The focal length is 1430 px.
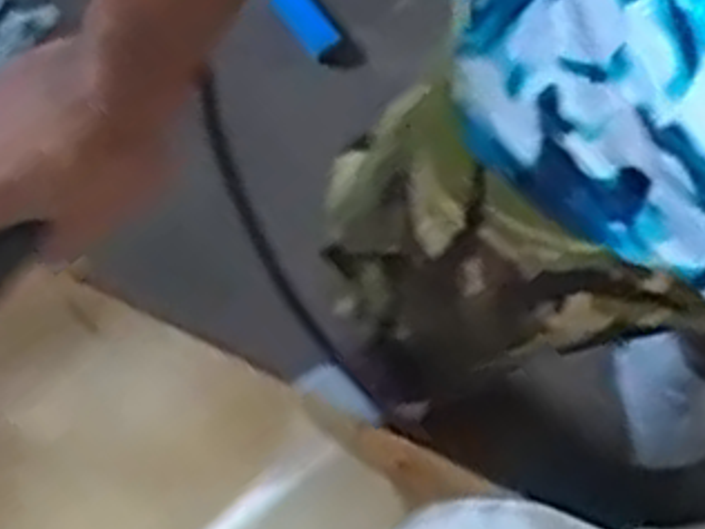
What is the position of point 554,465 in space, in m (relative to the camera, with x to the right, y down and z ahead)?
(0.168, 0.167, 1.225)

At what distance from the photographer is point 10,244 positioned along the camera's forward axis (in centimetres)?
63.0

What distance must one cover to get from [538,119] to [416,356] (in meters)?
0.272

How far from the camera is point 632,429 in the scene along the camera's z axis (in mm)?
1233

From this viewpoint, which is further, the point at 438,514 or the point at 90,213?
the point at 438,514

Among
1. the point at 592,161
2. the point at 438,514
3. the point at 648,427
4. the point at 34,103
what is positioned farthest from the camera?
the point at 648,427

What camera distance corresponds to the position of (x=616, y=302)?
616 millimetres

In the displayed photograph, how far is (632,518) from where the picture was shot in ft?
4.084

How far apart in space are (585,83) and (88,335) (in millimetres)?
350

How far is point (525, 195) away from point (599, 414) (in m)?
0.664

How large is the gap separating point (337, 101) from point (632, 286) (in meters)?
0.807

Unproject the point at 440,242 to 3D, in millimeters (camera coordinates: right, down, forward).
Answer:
(40, -11, 662)

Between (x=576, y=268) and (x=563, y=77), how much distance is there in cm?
11.6

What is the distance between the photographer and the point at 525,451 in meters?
1.216

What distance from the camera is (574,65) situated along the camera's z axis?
1.645 ft

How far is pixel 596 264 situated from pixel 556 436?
2.139 ft

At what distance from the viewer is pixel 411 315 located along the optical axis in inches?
29.06

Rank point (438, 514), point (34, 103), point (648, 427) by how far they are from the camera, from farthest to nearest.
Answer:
point (648, 427) → point (438, 514) → point (34, 103)

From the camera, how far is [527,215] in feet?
1.959

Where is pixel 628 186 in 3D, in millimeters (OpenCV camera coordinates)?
(98, -28, 519)

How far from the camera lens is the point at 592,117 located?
1.663 ft

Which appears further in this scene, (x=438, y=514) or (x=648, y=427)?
(x=648, y=427)
